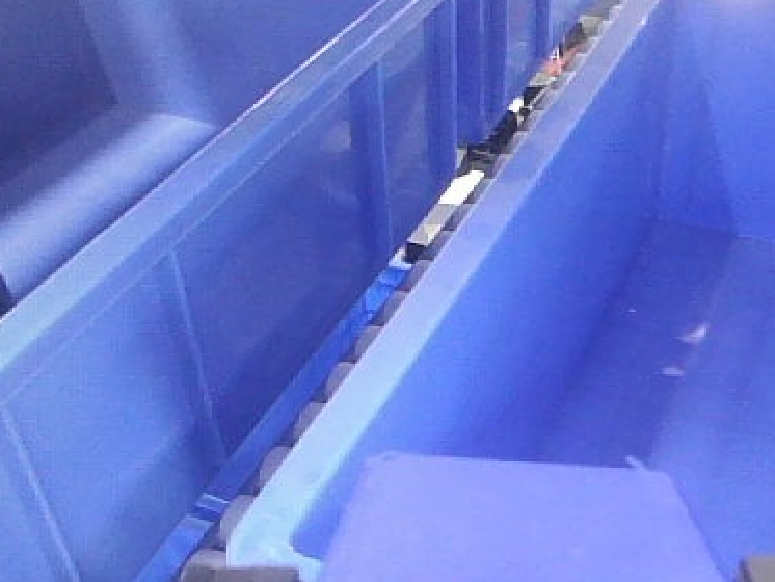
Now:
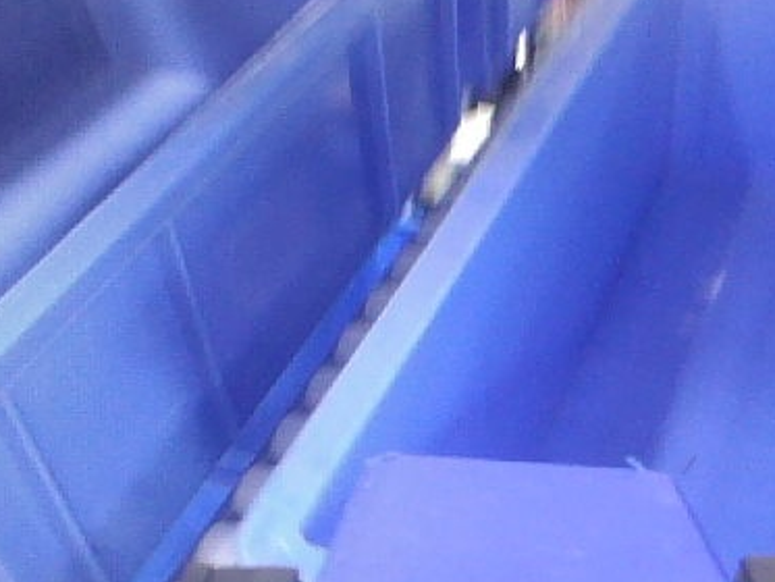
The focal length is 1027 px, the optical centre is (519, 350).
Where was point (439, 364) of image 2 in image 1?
[429, 390]
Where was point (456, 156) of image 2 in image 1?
[447, 203]
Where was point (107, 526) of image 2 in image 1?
[93, 549]
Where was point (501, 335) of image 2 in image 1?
[491, 366]
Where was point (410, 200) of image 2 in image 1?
[401, 246]
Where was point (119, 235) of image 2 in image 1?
[121, 259]
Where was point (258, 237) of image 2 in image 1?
[255, 268]
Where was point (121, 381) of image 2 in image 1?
[116, 403]
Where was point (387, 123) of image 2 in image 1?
[385, 164]
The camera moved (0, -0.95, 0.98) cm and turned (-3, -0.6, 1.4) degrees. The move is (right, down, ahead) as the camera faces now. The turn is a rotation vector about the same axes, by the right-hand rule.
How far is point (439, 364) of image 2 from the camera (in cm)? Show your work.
In image 1: (429, 390)
Lens distortion: small
With the camera's turn undone = (429, 390) rotated by (3, 0.6, -1.4) degrees = (440, 338)
Parallax in y = 338 - 364 = -26 px
Pixels from centre = 338 - 350 = -12 px
Depth = (focal length * move down - pixels from centre * move ahead) / parallax = (1027 * (-0.95) - (-12) * 0.98) / (-26) = (-975.65 - (-11.76)) / (-26) = -963.89 / (-26) = 37.1 cm
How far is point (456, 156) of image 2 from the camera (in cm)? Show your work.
In image 1: (447, 203)
Lens distortion: small
With the camera's turn undone = (447, 203) rotated by (3, 0.6, -1.4) degrees = (453, 149)
Parallax in y = 149 - 156 = -7 px, too small to triangulate
Depth ~ 67.1 cm
